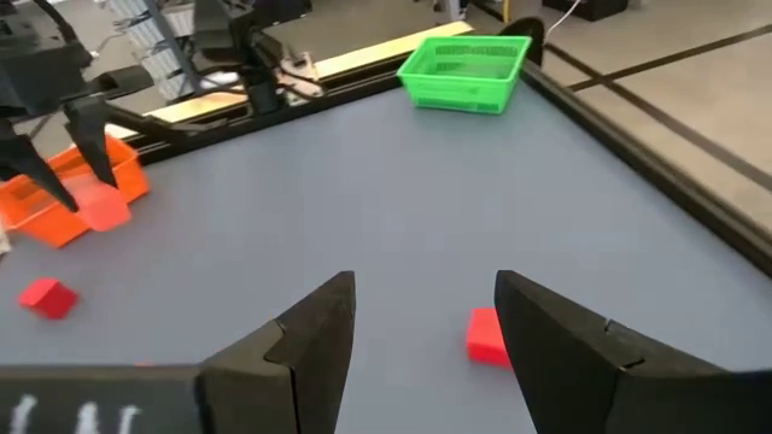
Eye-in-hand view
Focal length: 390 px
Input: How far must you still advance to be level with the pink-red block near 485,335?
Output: 130 millimeters
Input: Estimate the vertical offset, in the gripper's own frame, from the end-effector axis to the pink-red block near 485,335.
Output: 117 millimeters down
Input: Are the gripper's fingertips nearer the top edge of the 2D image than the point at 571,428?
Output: yes
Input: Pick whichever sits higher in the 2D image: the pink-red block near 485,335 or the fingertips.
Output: the fingertips
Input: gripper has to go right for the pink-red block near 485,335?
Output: yes
